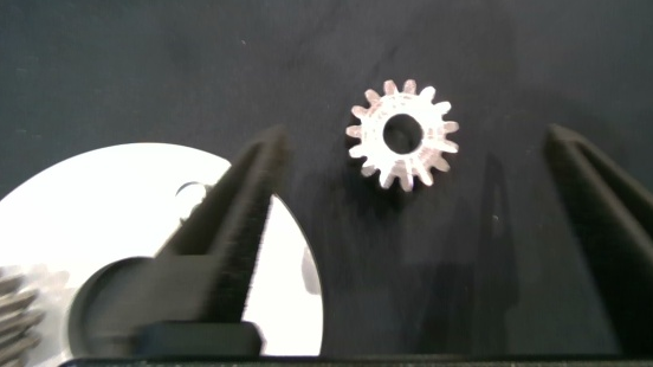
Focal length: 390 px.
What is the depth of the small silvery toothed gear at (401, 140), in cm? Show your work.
Physical size ~ 4.3 cm
Endpoints: (399, 184), (405, 83)
Apparent size = sqrt((405 - 399)**2 + (184 - 83)**2) = 101 px
Depth = focal length * physical size / apparent size = 390 * 4.3 / 101 = 16.6 cm
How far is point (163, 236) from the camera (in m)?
0.147
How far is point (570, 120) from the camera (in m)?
0.173
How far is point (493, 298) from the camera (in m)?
0.161
